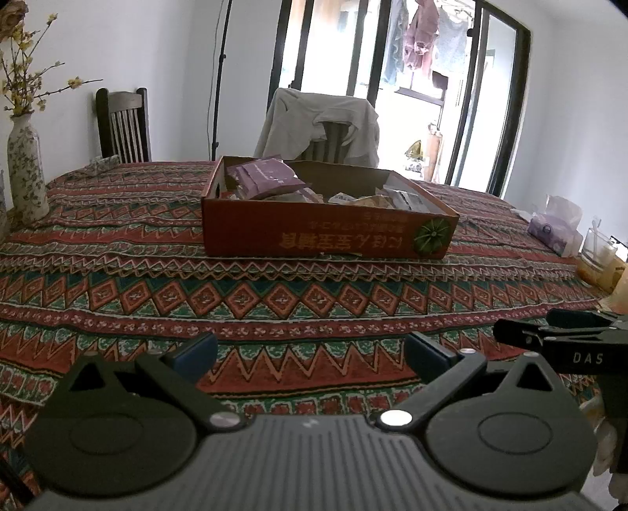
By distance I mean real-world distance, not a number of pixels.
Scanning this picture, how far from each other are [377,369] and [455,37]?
11.797 ft

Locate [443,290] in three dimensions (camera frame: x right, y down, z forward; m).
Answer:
(0.160, 0.035, 0.331)

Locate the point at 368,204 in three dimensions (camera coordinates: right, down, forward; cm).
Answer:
(7.6, -7.8, 38.8)

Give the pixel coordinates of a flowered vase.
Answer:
[26, 169]

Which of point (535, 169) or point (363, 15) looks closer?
point (363, 15)

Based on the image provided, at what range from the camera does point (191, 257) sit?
1.046 ft

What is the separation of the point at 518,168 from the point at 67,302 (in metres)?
3.270

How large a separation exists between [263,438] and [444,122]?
4.477 m

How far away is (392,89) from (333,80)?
759 millimetres

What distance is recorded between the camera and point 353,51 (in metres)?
1.774

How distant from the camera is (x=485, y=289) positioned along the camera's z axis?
344 millimetres

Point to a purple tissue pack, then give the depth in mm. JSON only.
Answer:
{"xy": [554, 230], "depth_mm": 531}

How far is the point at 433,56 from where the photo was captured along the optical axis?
2.397 metres

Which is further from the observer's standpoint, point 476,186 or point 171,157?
point 476,186

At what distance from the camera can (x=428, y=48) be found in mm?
2245

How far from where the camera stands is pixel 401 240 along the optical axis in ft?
1.195

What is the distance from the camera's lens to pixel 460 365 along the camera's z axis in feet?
0.271

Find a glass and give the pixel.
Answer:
[599,252]

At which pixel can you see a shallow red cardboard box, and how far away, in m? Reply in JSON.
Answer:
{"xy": [326, 236], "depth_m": 0.339}

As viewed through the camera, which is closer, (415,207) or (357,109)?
(415,207)

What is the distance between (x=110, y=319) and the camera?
21.5 cm

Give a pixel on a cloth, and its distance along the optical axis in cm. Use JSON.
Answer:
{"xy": [318, 120], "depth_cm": 120.3}
